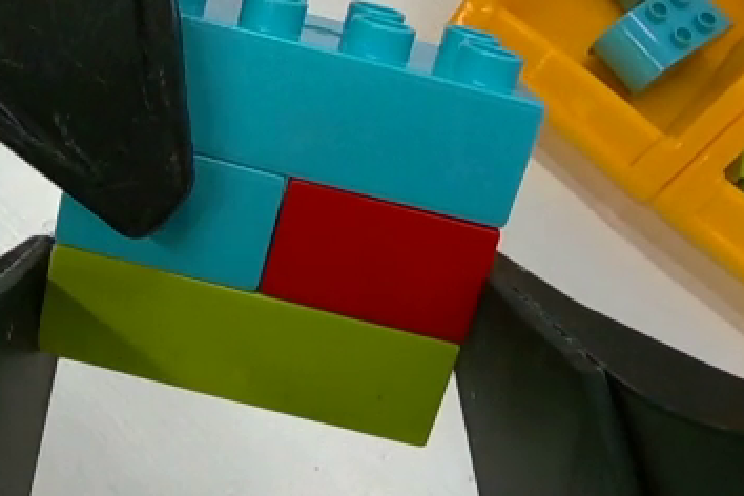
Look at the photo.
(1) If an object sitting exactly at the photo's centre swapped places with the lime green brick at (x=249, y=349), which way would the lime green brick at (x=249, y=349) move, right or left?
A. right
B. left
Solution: A
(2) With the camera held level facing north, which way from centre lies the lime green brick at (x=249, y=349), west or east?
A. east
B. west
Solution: B
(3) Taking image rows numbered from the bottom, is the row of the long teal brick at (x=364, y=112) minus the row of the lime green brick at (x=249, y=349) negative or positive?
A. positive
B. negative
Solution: A
